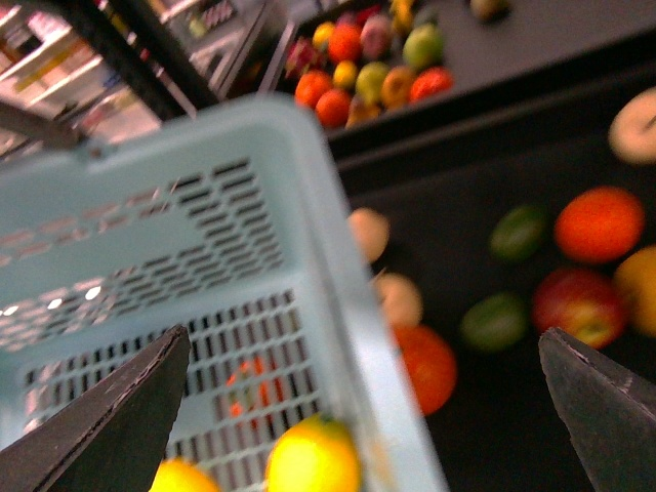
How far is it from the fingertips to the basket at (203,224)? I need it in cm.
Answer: about 21.6 centimeters
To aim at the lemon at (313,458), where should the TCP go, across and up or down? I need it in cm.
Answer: 1.8 centimeters left, 18.5 centimeters down
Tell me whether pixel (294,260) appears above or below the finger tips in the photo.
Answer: above
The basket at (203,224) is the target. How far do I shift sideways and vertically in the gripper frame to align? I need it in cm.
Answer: 9.7 centimeters left, 5.9 centimeters down
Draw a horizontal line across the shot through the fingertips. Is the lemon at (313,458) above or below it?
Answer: below
